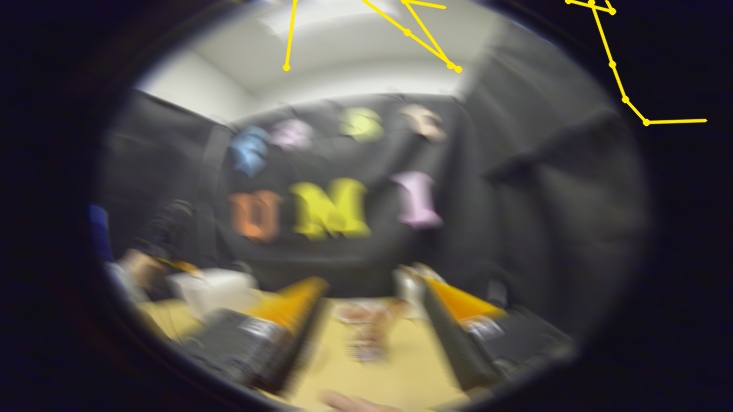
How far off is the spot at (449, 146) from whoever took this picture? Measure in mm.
About 922 millimetres.
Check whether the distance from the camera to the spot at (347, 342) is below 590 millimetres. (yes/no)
Yes.
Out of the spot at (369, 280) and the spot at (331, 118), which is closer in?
The spot at (369, 280).
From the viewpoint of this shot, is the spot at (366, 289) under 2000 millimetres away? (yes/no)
Yes.
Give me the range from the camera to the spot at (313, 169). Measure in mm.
Approximately 985 millimetres.
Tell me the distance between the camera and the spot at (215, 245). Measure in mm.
Close to 856 millimetres.
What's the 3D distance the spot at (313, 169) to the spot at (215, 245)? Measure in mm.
About 859 millimetres.
